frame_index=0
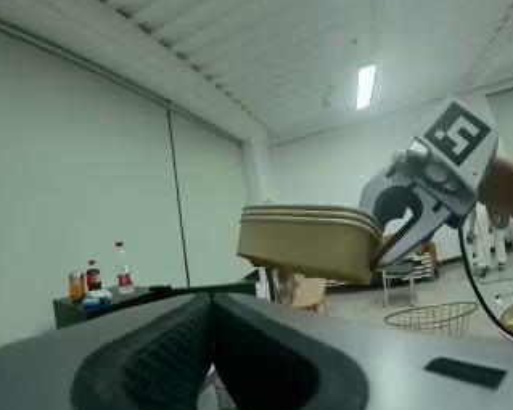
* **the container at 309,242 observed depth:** 0.24 meters
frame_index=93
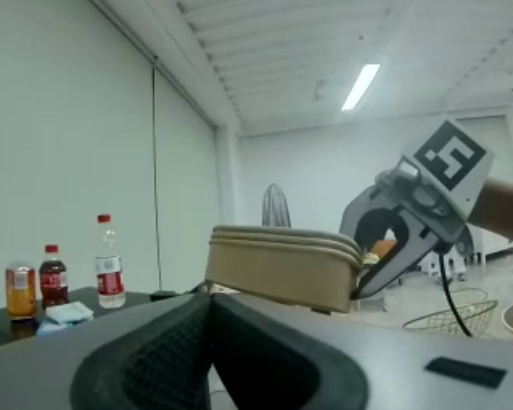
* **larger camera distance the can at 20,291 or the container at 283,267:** the can
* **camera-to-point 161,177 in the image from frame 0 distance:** 1.90 meters
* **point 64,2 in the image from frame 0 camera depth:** 0.86 meters
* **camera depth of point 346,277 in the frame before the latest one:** 0.23 meters
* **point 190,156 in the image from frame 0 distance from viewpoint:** 2.37 meters
